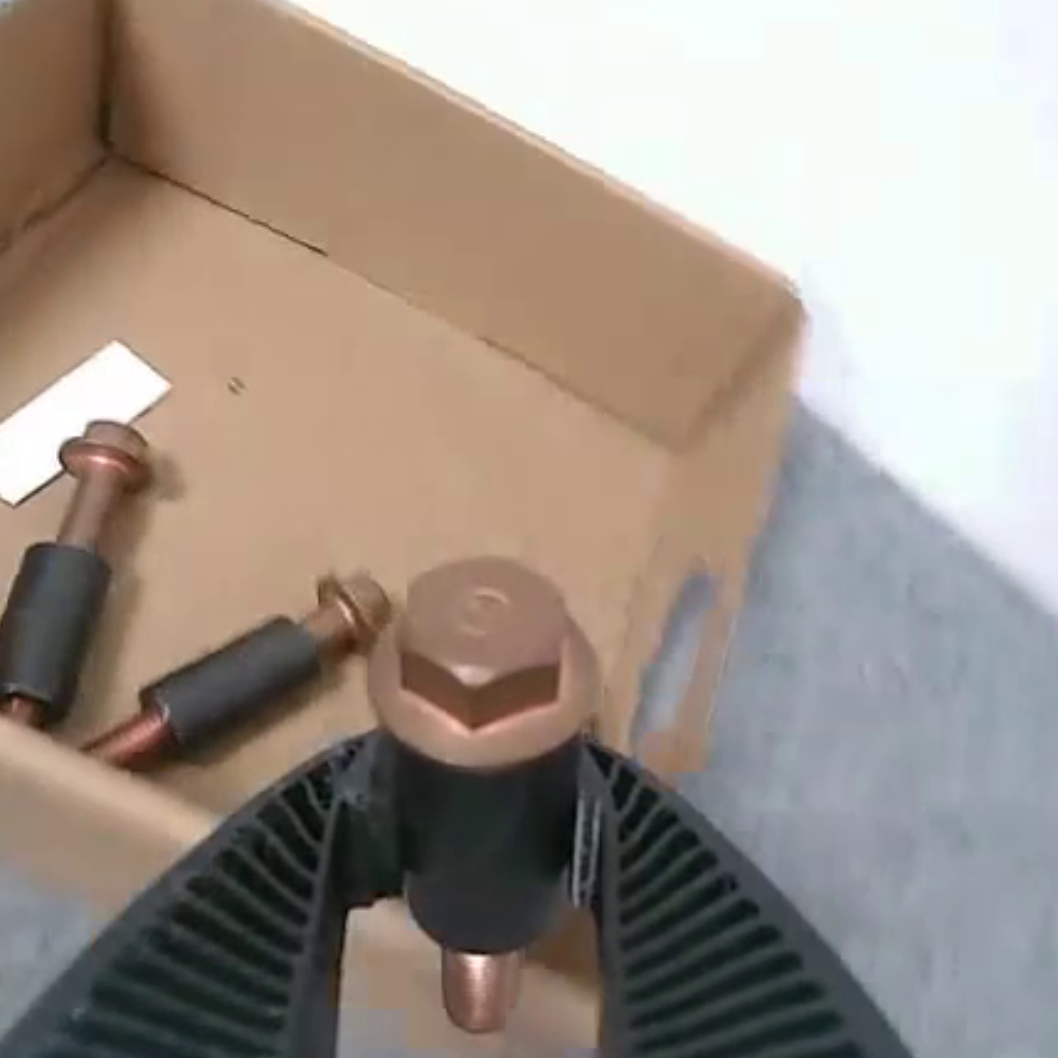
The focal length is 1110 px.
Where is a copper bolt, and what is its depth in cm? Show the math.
Pixel: (107, 457)
Edges: (102, 534), (105, 423)
Span in the image = √((105 - 102)² + (534 - 423)²) = 111 px
Physical span ≈ 2.5 cm
Distance from the camera = focal length · physical span / span in the image = 1110 · 2.5 / 111 = 25.0 cm
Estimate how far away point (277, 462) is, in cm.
28.1
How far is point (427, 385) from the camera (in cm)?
31.1
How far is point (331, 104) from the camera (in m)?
0.295
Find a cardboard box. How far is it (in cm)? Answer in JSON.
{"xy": [440, 346], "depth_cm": 32.0}
